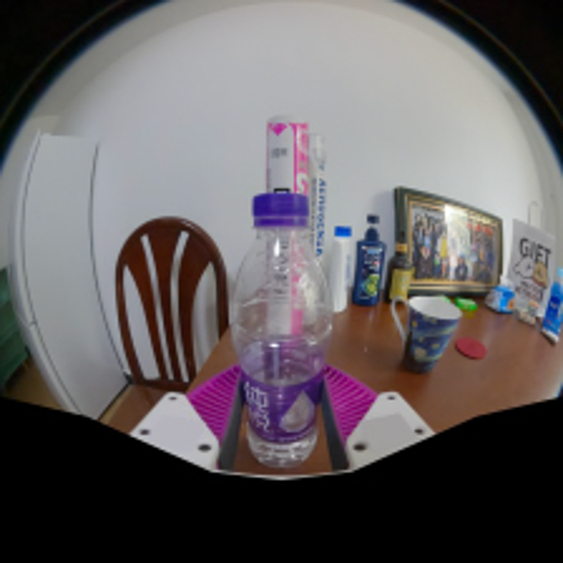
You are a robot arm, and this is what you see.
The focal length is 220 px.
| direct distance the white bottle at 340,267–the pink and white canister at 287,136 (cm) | 30.7 |
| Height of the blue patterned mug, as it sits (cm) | 10.7 |
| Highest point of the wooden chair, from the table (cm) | 21.5 |
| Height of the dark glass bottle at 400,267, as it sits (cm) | 16.0 |
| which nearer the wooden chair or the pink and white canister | pink and white canister |
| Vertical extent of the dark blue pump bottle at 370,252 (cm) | 18.0 |
